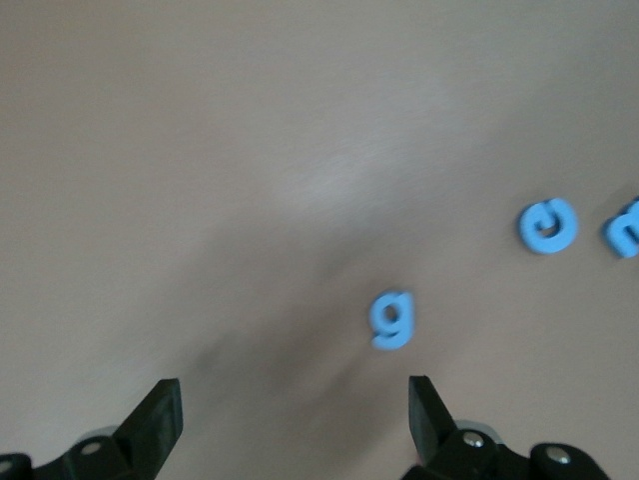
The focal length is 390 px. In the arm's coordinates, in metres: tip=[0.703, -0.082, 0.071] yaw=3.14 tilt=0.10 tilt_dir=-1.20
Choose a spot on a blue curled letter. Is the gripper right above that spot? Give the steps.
Blue curled letter: at (622, 229)
Where the gripper would land: (307, 336)
Error right in the picture: about 0.189 m
Error up in the picture: about 0.063 m
Picture right, in the arm's axes = (cos(yaw), sin(yaw)) = (cos(3.14), sin(3.14)) = (-1.000, 0.002)
Picture up, in the arm's axes = (-sin(yaw), cos(yaw)) = (-0.002, -1.000)
Move = error right * picture right + error up * picture up = 0.189 * (-1.000, 0.002) + 0.063 * (-0.002, -1.000) = (-0.189, -0.063) m
Target = tip + move = (0.703, -0.082) + (-0.189, -0.063) = (0.514, -0.145) m
Length of the move = sqrt((-0.189)^2 + (-0.063)^2) = 0.199 m
Lined up (within 0.02 m)? 0.199 >= 0.02, so no
